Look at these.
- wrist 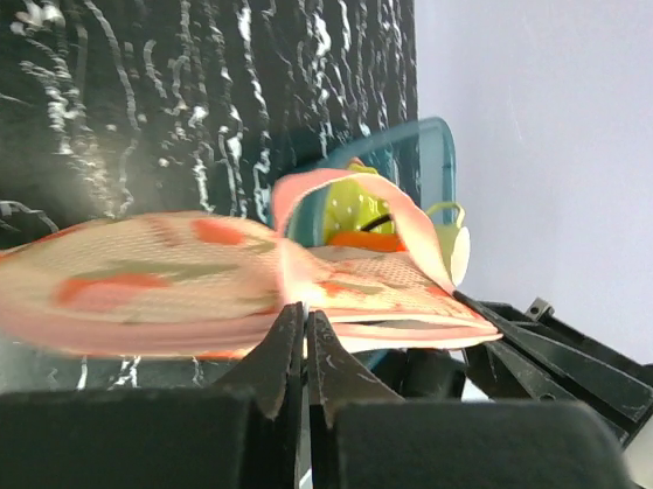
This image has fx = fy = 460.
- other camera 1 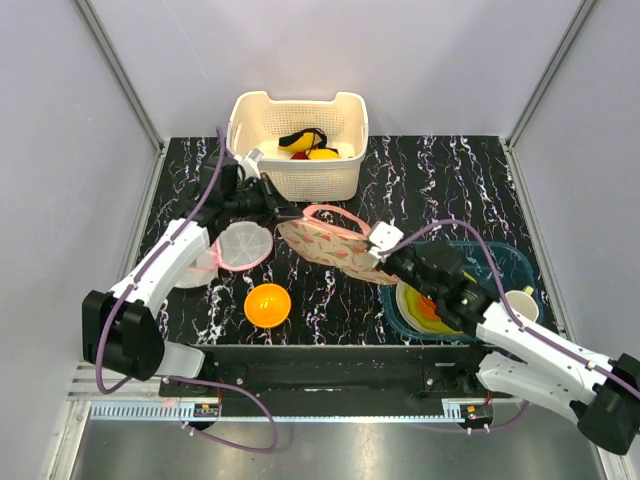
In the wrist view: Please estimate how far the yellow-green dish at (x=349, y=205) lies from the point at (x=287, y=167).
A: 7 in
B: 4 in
B
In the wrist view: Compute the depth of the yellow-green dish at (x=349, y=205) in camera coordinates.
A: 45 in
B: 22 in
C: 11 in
B
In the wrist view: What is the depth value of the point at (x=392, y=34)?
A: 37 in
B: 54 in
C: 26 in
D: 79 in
C
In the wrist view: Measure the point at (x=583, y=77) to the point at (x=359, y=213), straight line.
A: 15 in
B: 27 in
A
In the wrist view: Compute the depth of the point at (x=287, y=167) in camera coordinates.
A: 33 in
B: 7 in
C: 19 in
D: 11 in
C
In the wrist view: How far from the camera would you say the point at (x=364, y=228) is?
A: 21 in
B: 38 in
A
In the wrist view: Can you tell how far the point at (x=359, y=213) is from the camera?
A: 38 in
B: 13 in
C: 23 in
C
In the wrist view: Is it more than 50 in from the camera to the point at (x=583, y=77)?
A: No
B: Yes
A
